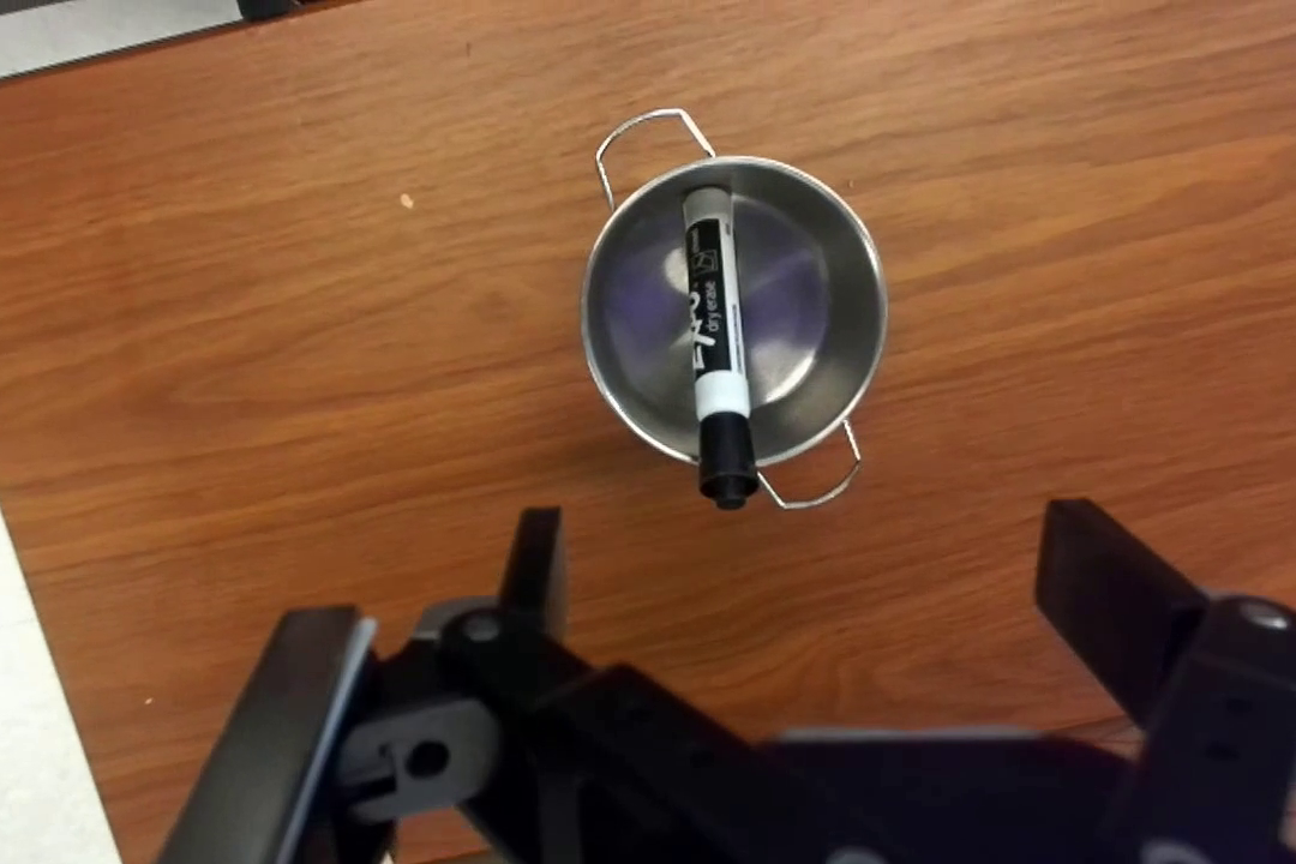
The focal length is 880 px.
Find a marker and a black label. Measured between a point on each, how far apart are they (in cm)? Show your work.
Marker: pixel (730, 475), depth ≈ 27.4 cm
Black label: pixel (703, 235), depth ≈ 30.1 cm
Gap across the image ≈ 8.1 cm
Depth gap = 30.1 - 27.4 = 2.7 cm
Distance = √(gap across the image² + depth gap²) = √(8.1² + 2.7²) = 8.5 cm
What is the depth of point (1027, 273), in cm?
33.4
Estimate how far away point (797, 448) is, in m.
0.30
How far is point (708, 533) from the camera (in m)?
0.35
